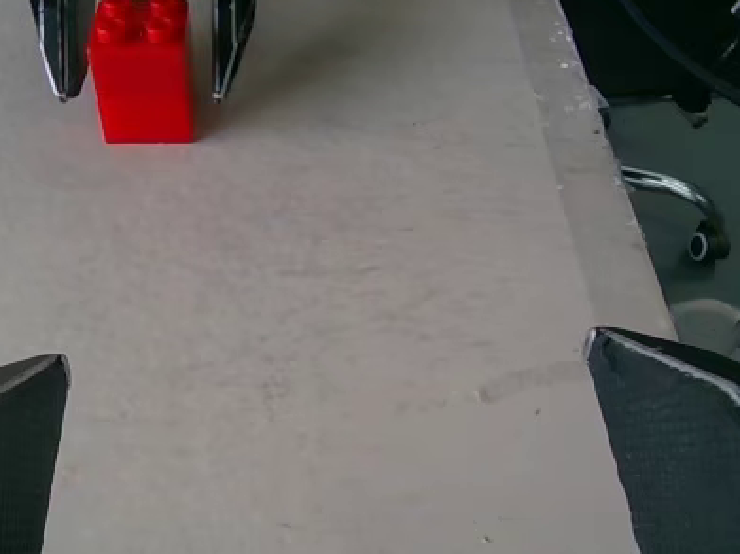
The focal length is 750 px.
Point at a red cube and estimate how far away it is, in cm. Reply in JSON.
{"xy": [142, 67], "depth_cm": 24.0}
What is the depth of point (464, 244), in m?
0.234
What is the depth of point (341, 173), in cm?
25.2
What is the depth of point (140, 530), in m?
0.179
